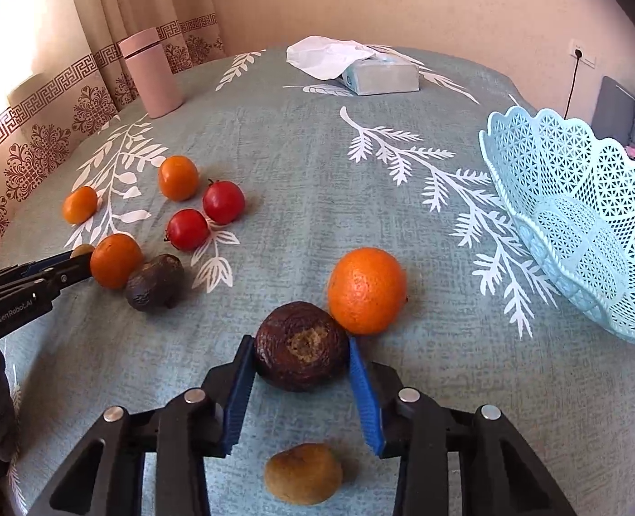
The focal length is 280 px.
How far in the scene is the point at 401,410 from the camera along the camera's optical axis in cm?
7.0

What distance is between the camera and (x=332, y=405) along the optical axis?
0.357ft

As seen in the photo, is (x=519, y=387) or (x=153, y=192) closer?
(x=519, y=387)

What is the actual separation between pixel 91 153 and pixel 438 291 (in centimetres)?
49.9

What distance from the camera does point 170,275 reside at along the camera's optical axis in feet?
0.455

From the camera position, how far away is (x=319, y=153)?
227 mm

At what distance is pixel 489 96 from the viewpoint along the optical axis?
1.027ft

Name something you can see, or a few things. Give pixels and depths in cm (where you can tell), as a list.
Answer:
- light blue lattice basket (574, 217)
- tan fruit (303, 474): 7.3 cm
- orange (367, 291): 10.7 cm

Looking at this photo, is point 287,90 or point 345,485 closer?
point 345,485

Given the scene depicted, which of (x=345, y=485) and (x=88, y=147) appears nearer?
(x=345, y=485)

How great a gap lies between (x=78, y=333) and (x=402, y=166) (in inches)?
10.88

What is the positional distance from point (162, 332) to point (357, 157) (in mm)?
193

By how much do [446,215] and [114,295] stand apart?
0.236 meters

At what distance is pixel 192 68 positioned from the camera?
47.6 centimetres

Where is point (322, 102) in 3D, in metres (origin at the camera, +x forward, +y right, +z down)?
(0.294, 0.008, -0.184)

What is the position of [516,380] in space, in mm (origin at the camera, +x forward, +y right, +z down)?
(103, 101, 59)

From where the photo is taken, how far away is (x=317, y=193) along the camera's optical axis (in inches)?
7.66

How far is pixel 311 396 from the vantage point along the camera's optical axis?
112 mm
